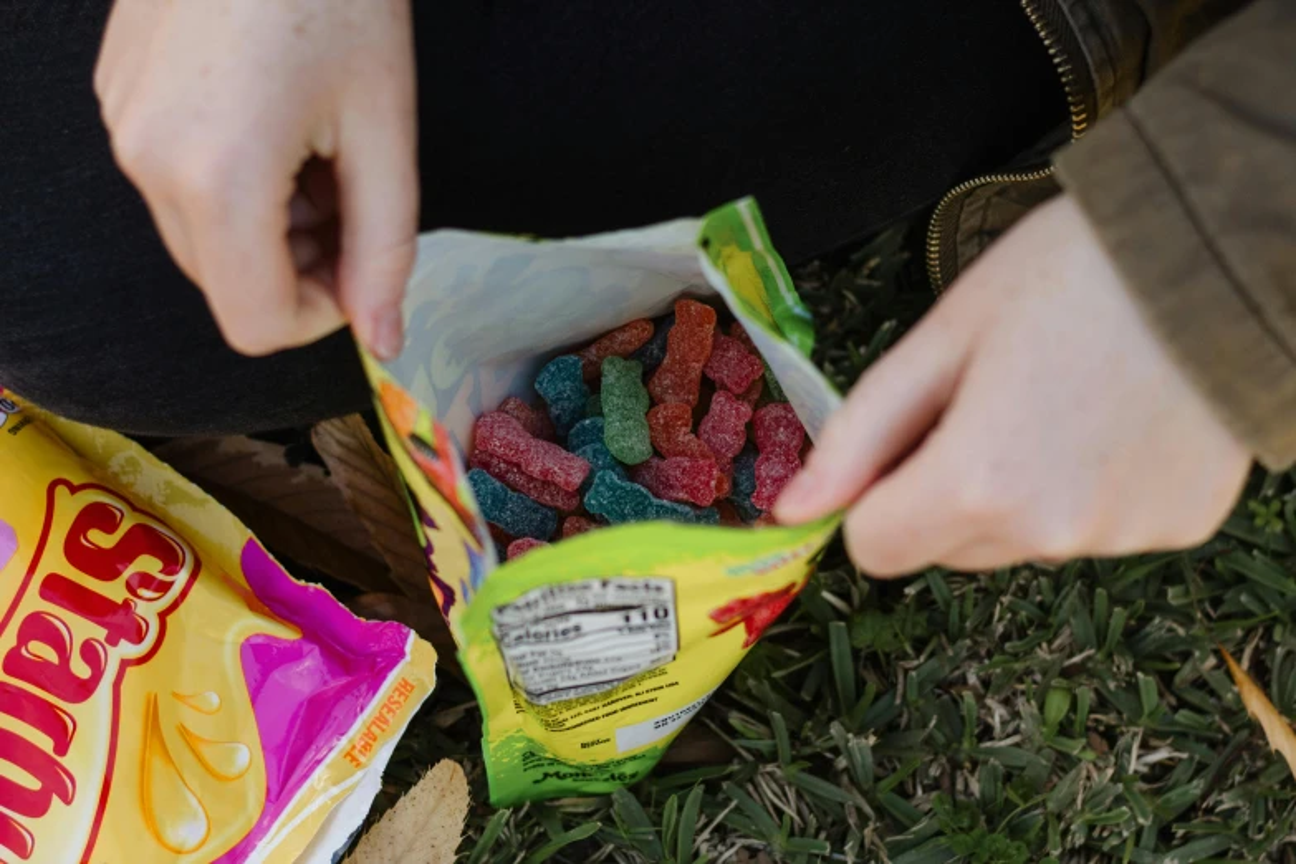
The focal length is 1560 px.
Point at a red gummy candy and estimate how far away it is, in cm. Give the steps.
Location: (528, 452)
Endpoints: (477, 424), (583, 480)
Apparent span = sqrt((583 - 477)^2 + (480 - 424)^2) = 120 px
Real span: about 2.5 cm
Distance from the camera = focal length * real span / apparent span = 1560 * 2.5 / 120 = 32.5 cm
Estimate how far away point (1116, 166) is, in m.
0.23
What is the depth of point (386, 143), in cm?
25.3
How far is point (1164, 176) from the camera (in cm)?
22.5
